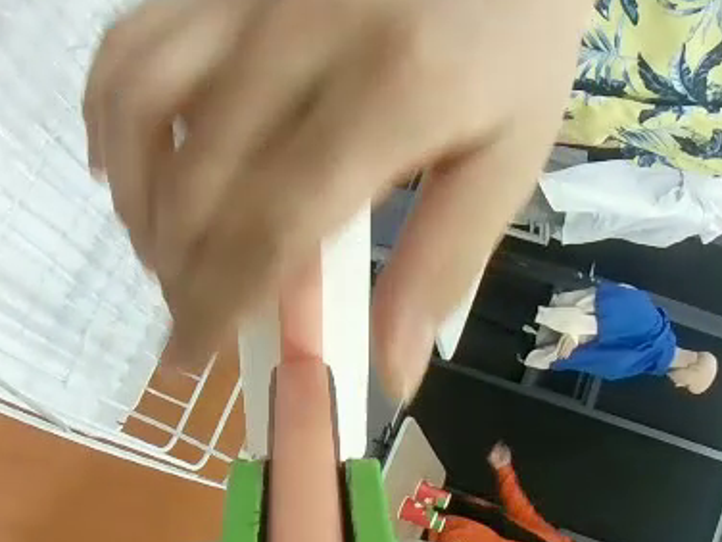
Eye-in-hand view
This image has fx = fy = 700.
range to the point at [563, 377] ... 473 centimeters.
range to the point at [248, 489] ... 13 centimeters.
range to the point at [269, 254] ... 17 centimeters.
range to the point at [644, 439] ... 444 centimeters.
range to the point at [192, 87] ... 18 centimeters.
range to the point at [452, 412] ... 482 centimeters.
